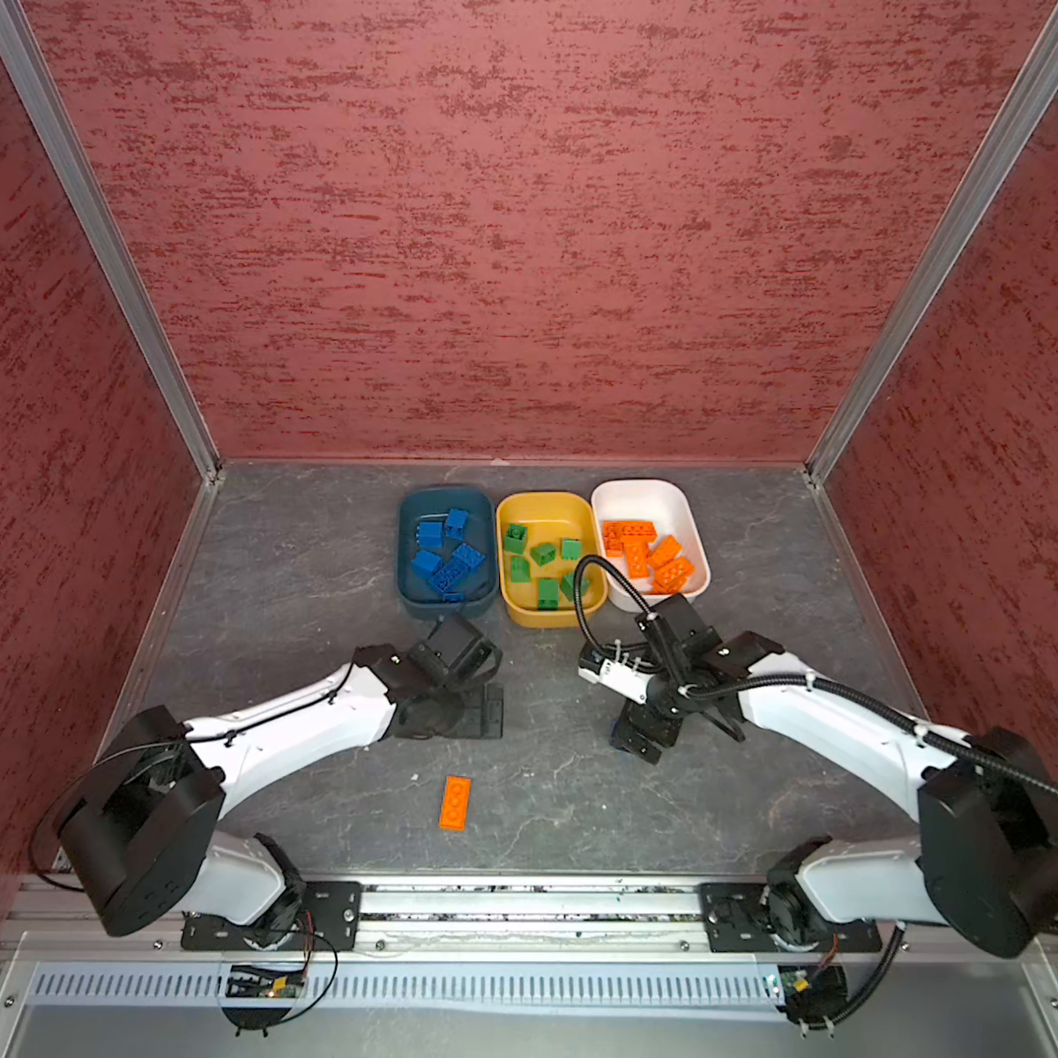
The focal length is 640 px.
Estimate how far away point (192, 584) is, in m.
1.07
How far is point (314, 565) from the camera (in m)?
1.10
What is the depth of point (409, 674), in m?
0.62
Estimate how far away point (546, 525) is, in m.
1.14
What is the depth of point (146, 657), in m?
1.04
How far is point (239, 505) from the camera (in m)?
1.19
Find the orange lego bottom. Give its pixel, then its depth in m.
(456, 795), 0.844 m
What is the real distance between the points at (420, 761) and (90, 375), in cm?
71.8
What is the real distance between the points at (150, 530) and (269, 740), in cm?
72.9
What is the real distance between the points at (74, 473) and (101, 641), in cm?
25.4
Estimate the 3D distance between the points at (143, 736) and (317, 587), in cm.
61.2
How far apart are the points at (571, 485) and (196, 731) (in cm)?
87.9
